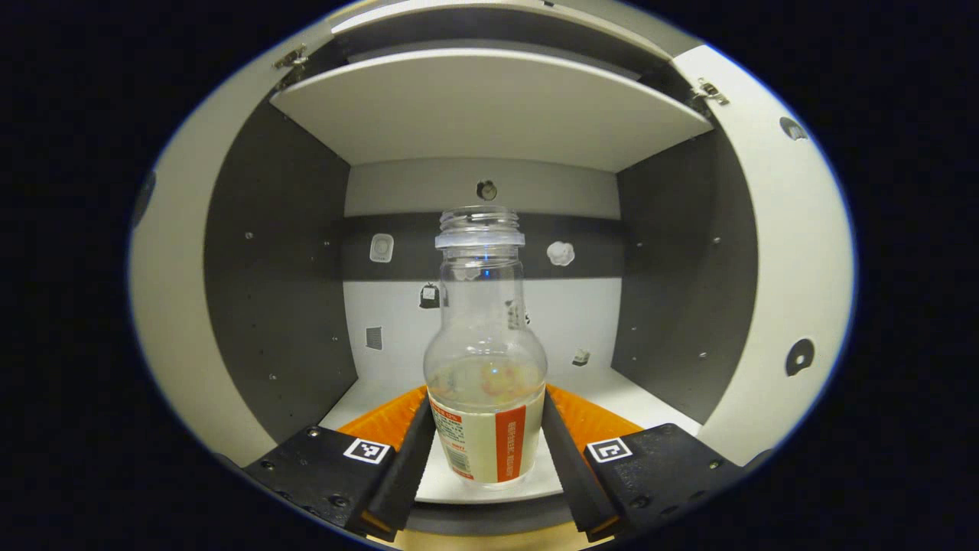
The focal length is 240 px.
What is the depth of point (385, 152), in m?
0.310
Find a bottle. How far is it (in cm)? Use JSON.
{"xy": [484, 354], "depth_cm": 9.5}
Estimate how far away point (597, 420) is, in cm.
8.8
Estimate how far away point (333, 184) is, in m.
0.289
